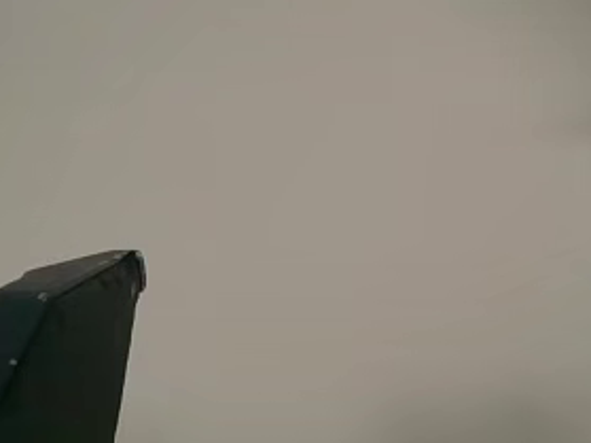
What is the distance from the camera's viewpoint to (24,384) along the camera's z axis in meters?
0.07

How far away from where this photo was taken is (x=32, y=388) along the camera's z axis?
0.07 m

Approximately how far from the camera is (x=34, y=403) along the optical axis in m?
0.07

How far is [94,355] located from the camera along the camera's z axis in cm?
8.7
